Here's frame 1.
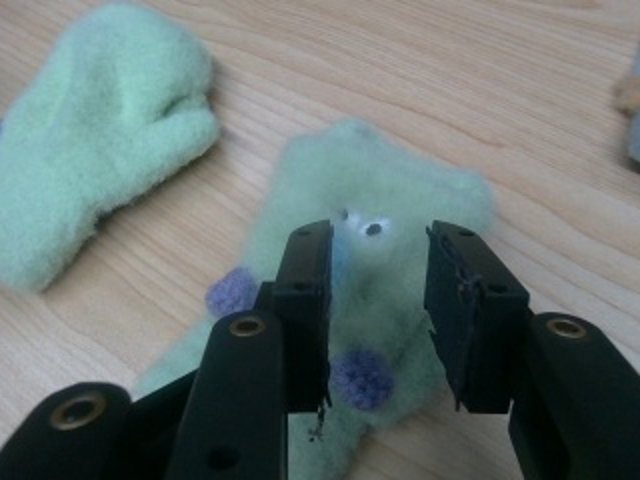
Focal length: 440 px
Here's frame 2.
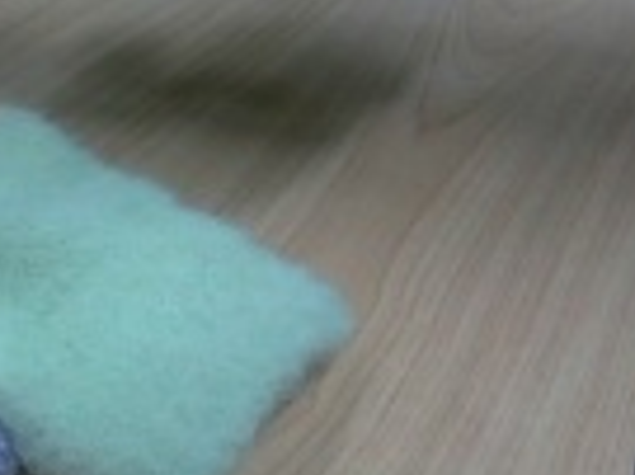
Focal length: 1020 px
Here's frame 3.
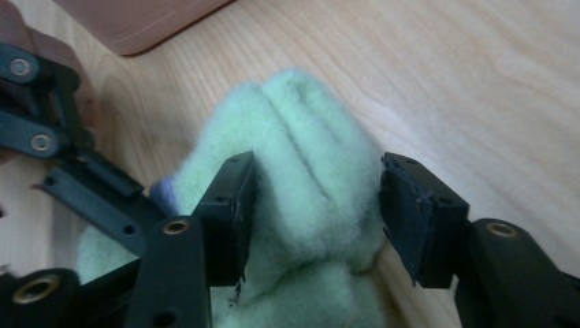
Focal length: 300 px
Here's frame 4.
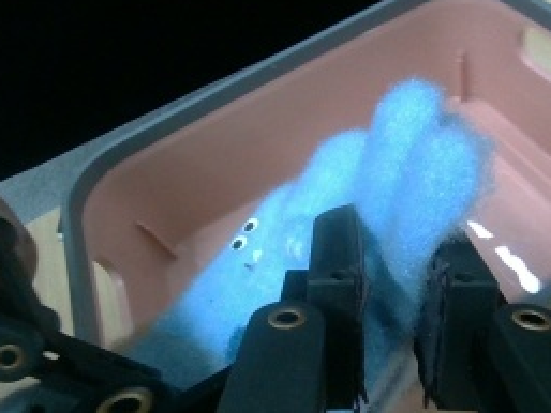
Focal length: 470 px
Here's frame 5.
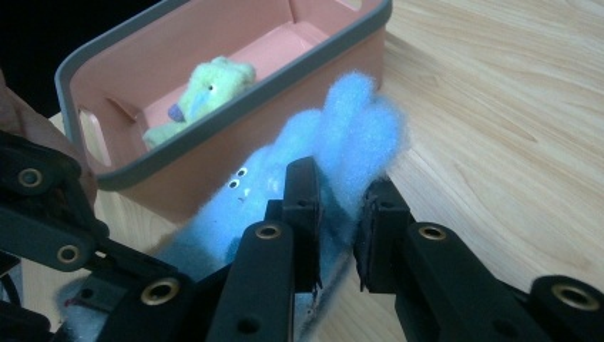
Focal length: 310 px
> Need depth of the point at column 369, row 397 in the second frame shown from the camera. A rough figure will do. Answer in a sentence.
That's 181 millimetres.
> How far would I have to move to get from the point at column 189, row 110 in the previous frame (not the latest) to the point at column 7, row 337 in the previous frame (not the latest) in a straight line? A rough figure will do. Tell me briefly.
196 millimetres or so.
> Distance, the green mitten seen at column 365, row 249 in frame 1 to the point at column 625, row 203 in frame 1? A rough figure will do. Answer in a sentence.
The distance is about 101 millimetres.
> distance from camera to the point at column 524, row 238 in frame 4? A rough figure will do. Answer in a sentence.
The point at column 524, row 238 in frame 4 sits about 240 millimetres away.
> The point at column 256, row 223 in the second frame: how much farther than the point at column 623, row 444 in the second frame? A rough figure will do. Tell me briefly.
Just about 34 millimetres.
